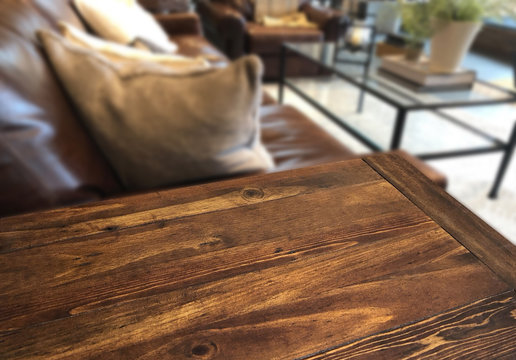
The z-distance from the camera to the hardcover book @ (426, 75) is 1.771 meters.
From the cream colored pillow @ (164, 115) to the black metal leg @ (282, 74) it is 1.394 meters.
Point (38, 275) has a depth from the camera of 0.784 meters.
